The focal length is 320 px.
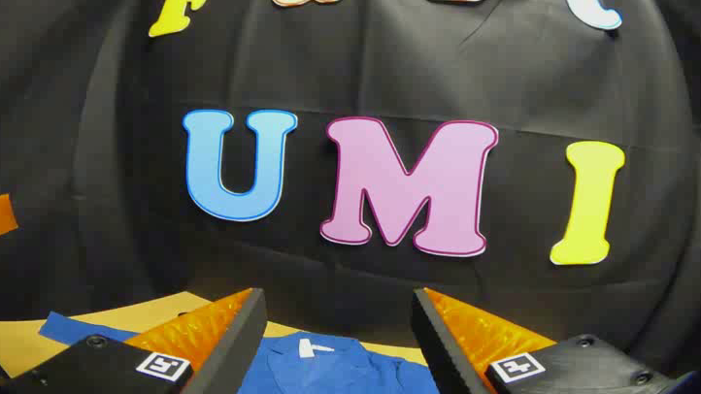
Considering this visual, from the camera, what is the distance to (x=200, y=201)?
76.5 cm

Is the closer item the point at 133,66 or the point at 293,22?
the point at 293,22

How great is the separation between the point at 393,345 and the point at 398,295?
17.9cm

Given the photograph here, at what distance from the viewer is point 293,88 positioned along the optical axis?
2.232 ft

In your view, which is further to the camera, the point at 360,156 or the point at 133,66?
the point at 133,66

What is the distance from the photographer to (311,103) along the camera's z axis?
675 millimetres

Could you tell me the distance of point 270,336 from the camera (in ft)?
2.38

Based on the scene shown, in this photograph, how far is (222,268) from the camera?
0.79 m

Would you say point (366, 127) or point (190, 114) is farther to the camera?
point (190, 114)

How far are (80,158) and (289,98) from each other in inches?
28.74

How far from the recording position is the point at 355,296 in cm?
70.6

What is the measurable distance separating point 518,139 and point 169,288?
110.6 centimetres

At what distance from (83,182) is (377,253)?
92.0 centimetres

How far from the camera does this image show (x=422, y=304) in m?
0.13

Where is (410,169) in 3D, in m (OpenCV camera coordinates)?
(0.125, -0.063, 0.636)

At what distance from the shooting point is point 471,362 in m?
0.08

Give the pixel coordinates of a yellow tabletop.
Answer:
[15,344]

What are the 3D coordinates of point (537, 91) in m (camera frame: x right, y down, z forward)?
(0.412, -0.241, 0.551)
